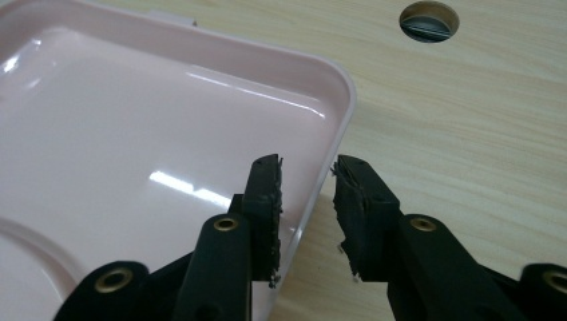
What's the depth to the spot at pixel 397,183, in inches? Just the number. 8.2
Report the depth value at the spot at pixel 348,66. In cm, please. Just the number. 25.1
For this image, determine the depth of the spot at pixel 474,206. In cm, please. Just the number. 19.5
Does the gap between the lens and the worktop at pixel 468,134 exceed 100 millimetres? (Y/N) Y
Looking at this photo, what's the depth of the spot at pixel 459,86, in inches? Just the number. 9.0
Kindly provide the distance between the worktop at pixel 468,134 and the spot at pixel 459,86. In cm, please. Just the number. 4.3
